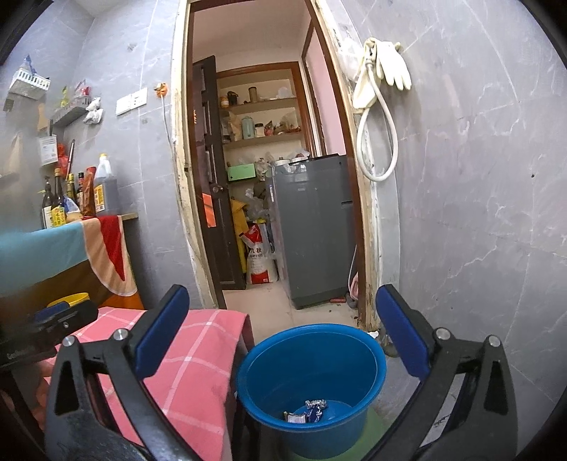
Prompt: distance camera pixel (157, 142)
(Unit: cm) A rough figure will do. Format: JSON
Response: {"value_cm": 71}

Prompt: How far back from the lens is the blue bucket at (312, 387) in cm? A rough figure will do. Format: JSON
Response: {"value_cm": 44}

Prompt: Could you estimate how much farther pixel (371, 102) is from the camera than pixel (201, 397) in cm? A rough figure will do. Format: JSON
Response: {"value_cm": 43}

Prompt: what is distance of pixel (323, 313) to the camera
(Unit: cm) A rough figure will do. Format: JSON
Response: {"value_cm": 116}

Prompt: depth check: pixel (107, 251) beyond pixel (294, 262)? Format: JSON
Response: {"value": false}

